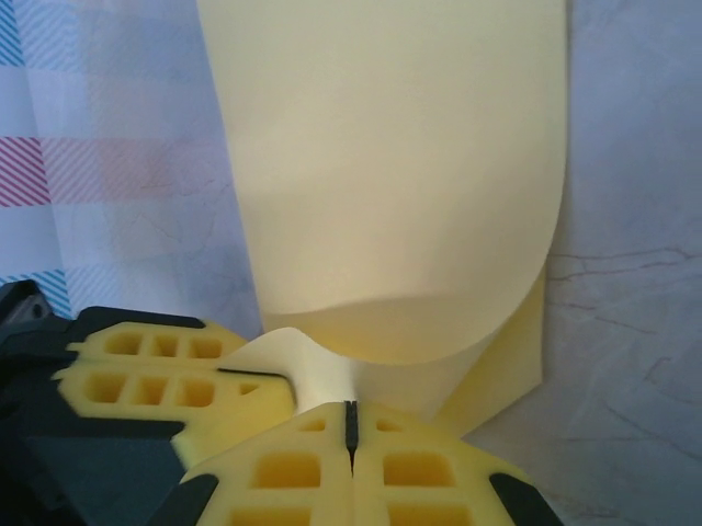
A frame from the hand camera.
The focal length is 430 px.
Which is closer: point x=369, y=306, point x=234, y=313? point x=369, y=306
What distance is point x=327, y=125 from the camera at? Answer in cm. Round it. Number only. 11
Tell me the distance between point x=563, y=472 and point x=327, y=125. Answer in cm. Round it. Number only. 9
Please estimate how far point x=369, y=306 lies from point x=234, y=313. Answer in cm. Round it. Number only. 8
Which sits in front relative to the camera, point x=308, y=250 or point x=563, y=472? point x=563, y=472
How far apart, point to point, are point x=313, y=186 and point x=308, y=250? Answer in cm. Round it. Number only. 2
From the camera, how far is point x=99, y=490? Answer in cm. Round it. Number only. 11
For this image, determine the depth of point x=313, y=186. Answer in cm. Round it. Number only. 12
